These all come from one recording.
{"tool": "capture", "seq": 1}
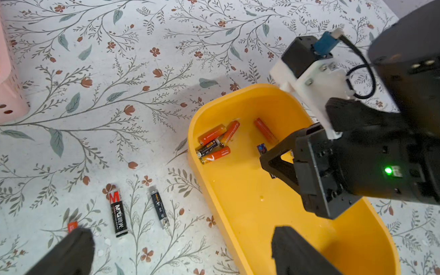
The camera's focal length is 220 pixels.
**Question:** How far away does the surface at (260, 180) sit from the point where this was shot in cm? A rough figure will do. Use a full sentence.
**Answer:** The surface at (260, 180) sits 32cm from the camera.

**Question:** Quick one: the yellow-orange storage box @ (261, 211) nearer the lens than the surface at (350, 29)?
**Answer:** Yep.

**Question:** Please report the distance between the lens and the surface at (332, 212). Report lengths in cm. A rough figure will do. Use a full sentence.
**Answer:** The camera sees the surface at (332, 212) at a depth of 20cm.

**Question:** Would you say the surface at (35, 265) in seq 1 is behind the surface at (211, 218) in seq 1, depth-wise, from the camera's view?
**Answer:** Nope.

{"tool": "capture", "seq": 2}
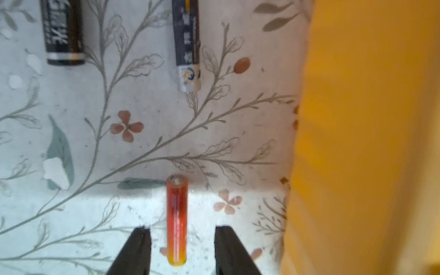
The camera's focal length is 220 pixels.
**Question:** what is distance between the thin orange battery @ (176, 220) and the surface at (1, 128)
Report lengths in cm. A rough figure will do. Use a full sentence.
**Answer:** A string stretched from the thin orange battery @ (176, 220) to the surface at (1, 128) would measure 9cm.

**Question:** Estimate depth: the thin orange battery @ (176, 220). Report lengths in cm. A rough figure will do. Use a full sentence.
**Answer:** In this image, the depth of the thin orange battery @ (176, 220) is roughly 11cm.

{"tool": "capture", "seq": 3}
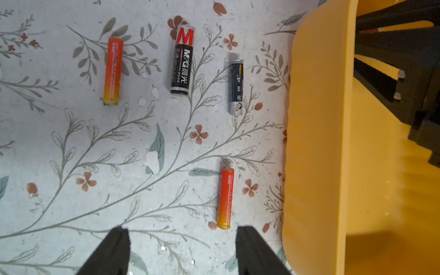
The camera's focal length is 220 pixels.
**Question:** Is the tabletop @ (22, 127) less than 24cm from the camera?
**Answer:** Yep.

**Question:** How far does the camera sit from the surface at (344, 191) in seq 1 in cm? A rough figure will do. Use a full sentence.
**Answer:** Relative to the camera, the surface at (344, 191) in seq 1 sits at a depth of 20cm.

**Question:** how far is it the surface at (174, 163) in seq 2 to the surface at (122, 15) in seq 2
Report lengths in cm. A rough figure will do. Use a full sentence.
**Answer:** The distance from the surface at (174, 163) in seq 2 to the surface at (122, 15) in seq 2 is 7cm.

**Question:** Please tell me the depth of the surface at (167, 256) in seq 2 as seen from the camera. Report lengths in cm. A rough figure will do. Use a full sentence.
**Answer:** The surface at (167, 256) in seq 2 sits 8cm from the camera.

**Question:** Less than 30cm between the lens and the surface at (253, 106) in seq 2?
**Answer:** Yep.

